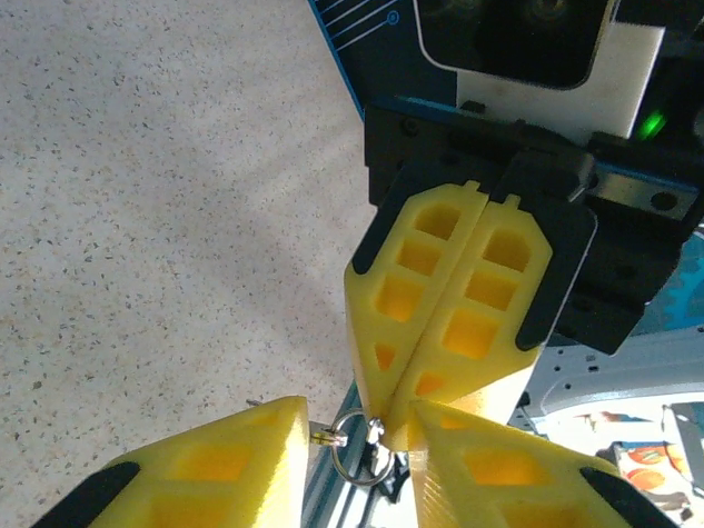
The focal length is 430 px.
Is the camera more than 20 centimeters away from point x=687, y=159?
No.
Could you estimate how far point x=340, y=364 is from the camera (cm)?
That's 43.1 centimeters.
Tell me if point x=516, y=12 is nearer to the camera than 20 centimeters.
Yes.
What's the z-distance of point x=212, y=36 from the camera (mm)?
It's about 393 millimeters away.
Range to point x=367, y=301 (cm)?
It's 10.7 centimeters away.
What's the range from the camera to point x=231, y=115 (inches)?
The camera is 15.2 inches from point x=231, y=115.
